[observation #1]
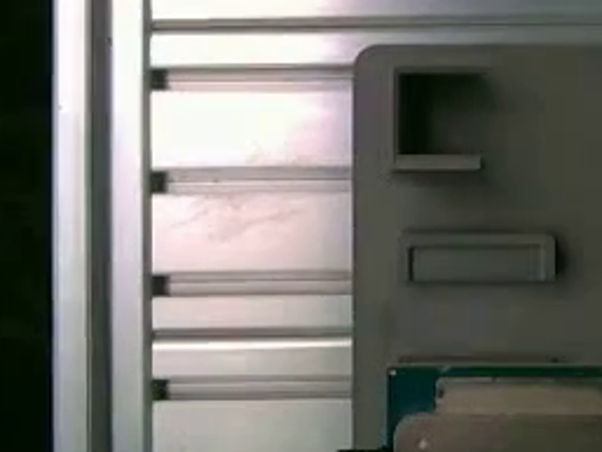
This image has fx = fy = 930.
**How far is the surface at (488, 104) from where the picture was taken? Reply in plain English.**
346 mm.

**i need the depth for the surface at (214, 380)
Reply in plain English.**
379 mm, roughly.

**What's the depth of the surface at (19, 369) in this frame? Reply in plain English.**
1291 mm.

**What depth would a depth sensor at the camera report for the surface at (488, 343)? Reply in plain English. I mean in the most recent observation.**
About 352 mm from the camera.

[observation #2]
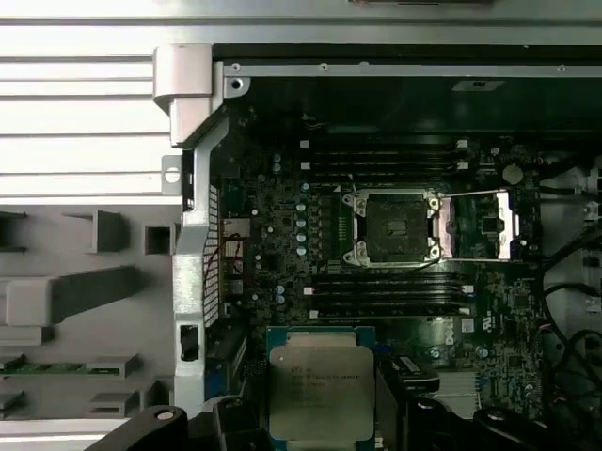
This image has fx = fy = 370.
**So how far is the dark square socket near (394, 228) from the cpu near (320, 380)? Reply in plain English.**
Best guess: 232 mm.

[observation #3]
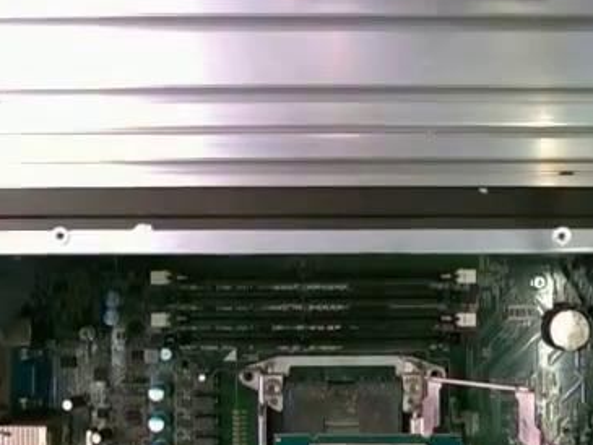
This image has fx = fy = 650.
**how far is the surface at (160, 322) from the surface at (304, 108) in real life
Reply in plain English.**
That's roughly 139 mm.

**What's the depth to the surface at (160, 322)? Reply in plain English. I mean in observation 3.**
Roughly 308 mm from the viewpoint.

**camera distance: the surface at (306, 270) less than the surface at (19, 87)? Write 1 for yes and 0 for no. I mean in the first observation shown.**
1

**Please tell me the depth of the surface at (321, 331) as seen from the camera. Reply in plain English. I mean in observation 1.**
That's 370 mm.

